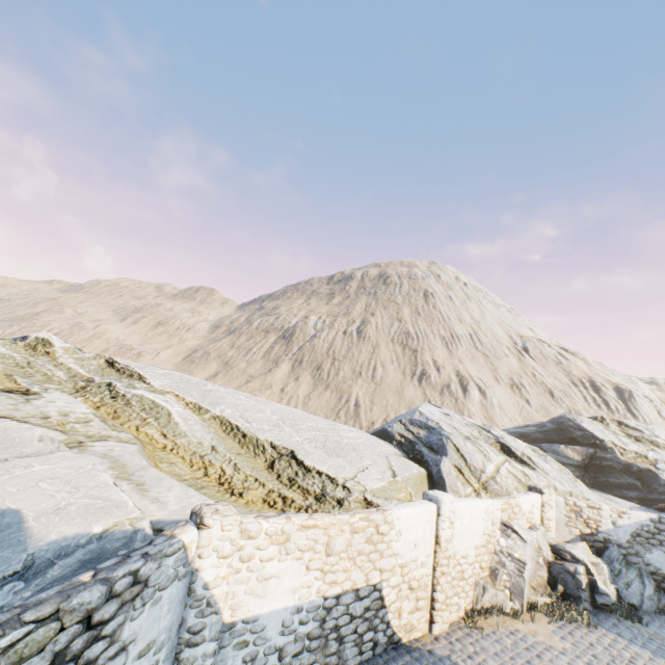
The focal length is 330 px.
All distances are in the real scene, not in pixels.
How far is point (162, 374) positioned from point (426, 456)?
11.4 metres

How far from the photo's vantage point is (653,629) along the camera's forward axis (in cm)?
1011

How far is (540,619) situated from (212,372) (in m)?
51.2

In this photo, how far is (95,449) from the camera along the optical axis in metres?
7.98

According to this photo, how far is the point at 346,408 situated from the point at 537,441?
71.3 ft

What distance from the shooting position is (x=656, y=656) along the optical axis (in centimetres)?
882

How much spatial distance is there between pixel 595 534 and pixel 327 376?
128 feet

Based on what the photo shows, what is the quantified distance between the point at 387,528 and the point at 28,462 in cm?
722

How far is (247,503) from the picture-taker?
383 inches

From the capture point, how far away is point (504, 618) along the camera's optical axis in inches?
376

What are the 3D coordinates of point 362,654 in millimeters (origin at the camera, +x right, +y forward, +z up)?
(643, 7219, -6982)

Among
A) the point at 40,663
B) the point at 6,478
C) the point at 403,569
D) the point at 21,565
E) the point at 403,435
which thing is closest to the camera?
the point at 40,663

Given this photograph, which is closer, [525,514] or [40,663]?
[40,663]

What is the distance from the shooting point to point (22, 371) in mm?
10688

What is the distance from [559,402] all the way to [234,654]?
177 feet

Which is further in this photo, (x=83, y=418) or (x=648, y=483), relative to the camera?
(x=648, y=483)

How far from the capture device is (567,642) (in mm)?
8859

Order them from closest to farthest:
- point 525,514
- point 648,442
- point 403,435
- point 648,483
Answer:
point 525,514 → point 403,435 → point 648,483 → point 648,442

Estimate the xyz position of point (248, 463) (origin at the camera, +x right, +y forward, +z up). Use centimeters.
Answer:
(-269, 1069, -422)

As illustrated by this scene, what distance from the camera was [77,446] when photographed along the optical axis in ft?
25.8

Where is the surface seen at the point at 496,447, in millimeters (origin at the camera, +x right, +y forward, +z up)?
(8483, 17234, -5951)

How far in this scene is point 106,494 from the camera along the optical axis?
17.6 ft

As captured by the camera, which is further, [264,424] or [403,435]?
[403,435]
